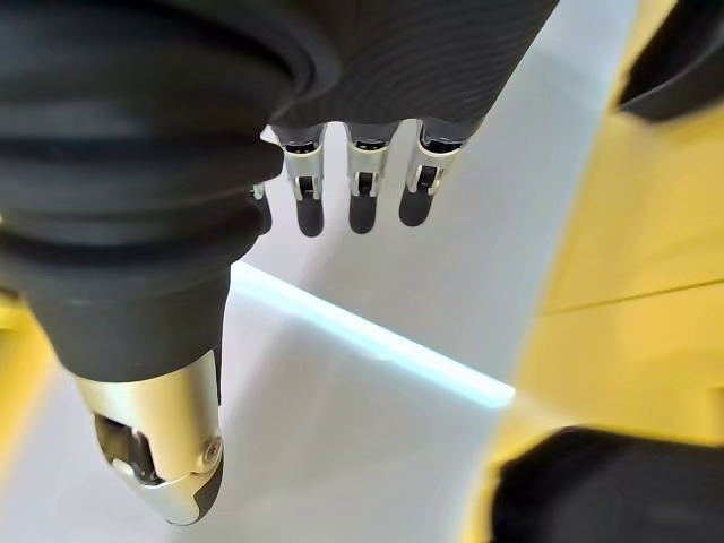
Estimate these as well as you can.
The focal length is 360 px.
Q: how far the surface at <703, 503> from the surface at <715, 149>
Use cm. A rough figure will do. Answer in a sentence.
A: Taking depth into account, the surface at <703, 503> and the surface at <715, 149> are 20 centimetres apart.
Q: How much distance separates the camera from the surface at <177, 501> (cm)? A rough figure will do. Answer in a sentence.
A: The surface at <177, 501> sits 9 centimetres from the camera.
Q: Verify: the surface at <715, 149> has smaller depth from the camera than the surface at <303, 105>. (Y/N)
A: N
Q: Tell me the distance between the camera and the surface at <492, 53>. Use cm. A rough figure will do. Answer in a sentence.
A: The surface at <492, 53> has a depth from the camera of 7 centimetres.
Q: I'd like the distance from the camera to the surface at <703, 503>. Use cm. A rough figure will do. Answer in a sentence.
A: From the lens, the surface at <703, 503> is about 15 centimetres away.
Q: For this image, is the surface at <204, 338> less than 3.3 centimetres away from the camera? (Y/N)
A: N
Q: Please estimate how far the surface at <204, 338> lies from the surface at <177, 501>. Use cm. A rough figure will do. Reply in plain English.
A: Straight-line distance, the surface at <204, 338> to the surface at <177, 501>: 5 centimetres.
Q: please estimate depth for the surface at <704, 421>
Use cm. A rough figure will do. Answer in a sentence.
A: The camera sees the surface at <704, 421> at a depth of 16 centimetres.
